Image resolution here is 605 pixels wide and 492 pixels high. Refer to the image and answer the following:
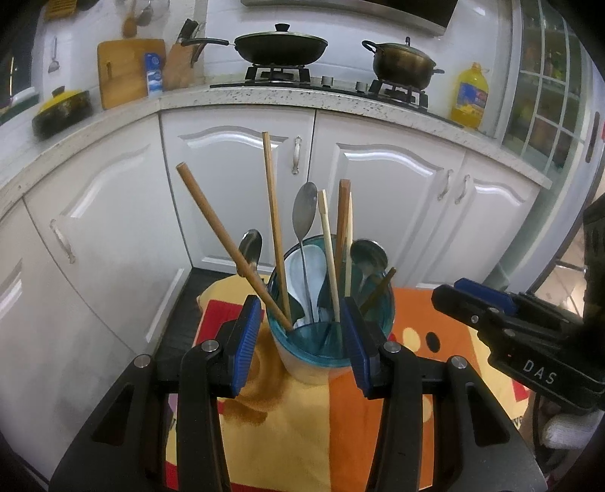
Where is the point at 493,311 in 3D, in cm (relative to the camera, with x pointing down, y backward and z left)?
(3.5, -9.3, -10.9)

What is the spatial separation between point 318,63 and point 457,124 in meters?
0.68

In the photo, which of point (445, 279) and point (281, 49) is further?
point (445, 279)

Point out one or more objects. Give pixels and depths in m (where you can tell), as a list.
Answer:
- darker flat wooden handle [342,223]: 0.220 m
- utensil cup [321,341]
- pale bamboo chopstick [328,257]: 0.218 m
- white ceramic soup spoon [310,273]: 0.234 m

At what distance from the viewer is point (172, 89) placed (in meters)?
0.70

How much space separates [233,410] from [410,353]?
23.9cm

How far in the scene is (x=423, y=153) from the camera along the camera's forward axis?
53.4 cm

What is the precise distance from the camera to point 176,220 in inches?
30.03

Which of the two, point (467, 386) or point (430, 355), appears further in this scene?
point (430, 355)

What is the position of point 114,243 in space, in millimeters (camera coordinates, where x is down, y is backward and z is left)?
(-11, -444, 458)

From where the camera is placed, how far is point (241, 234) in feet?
2.60

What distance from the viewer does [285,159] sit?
596 millimetres

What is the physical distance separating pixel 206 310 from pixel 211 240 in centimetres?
56.4

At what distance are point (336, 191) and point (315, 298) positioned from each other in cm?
46.9

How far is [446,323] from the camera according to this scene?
32.5cm

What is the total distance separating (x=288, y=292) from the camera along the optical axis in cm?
22.5

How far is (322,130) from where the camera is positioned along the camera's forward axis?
0.53 metres

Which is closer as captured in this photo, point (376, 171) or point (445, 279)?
point (376, 171)
